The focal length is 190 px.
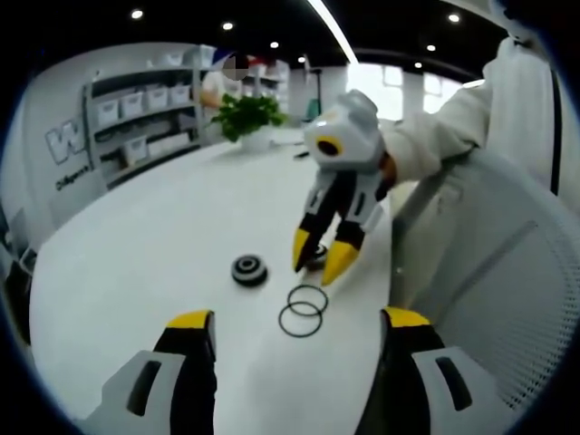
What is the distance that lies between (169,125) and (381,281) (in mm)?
3074

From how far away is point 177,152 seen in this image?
2.336 meters

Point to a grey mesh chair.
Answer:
(517, 299)

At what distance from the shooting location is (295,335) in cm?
16.5

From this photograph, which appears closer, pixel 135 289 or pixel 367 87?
pixel 135 289

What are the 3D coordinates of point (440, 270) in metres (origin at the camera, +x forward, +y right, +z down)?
(0.183, 0.181, 0.058)

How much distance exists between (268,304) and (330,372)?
98mm

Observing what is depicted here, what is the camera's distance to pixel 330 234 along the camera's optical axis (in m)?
0.305

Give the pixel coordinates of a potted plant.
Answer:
(246, 113)

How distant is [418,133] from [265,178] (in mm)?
407

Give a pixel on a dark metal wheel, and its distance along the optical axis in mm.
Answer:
(249, 270), 216 mm

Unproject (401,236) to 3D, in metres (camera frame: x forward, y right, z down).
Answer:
(0.325, 0.201, 0.024)

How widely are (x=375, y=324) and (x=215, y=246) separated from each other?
0.820 ft

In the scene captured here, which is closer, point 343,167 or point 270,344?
point 270,344

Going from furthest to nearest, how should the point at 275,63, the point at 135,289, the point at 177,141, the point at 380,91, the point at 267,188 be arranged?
the point at 380,91, the point at 275,63, the point at 177,141, the point at 267,188, the point at 135,289

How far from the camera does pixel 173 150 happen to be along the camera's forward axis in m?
1.997

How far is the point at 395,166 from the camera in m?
0.226

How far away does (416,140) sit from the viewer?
0.226m

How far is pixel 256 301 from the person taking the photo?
0.201m

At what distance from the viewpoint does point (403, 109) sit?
3782 mm
